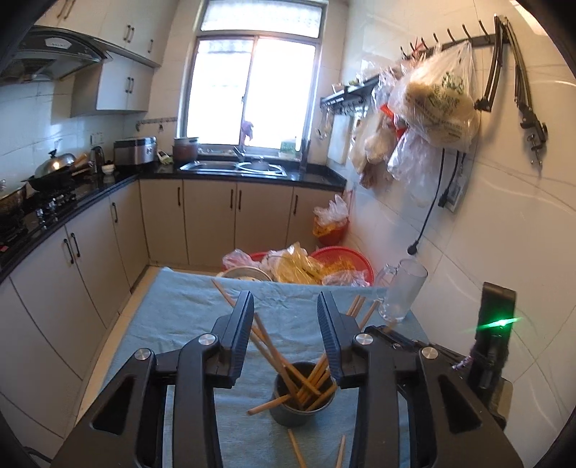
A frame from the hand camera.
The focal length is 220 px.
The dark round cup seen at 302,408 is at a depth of 9 in.
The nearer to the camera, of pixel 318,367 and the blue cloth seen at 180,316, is pixel 318,367.
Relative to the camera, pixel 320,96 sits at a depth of 63 in.
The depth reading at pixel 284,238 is 62 in.
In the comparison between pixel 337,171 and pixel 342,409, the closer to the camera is pixel 342,409.
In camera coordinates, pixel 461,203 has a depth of 19 in.
